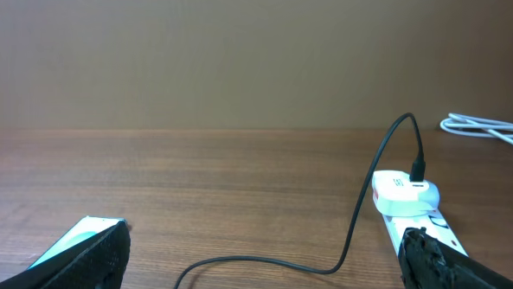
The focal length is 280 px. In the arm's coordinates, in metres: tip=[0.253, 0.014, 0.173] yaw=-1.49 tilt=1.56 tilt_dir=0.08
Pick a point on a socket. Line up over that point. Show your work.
Socket: pixel (407, 194)
Spot straight below the gripper: below the picture
Offset right in the picture ≈ 0.158 m
Offset up in the picture ≈ 0.195 m
Picture right, in the arm's axes = (cos(yaw), sin(yaw)) = (cos(-1.49), sin(-1.49)) = (0.081, -0.997)
Picture up, in the arm's axes = (-sin(yaw), cos(yaw)) = (0.997, 0.081)
Move = offset right × picture right + offset up × picture up = 0.158 × (0.081, -0.997) + 0.195 × (0.997, 0.081) = (0.207, -0.142) m
Goal = tip + move = (0.253, 0.014) + (0.207, -0.142) = (0.460, -0.128) m
Length of the move = √(0.207² + (-0.142)²) = 0.251 m
Lined up to begin with (within 0.02 m)? 0.251 ≥ 0.02, so no
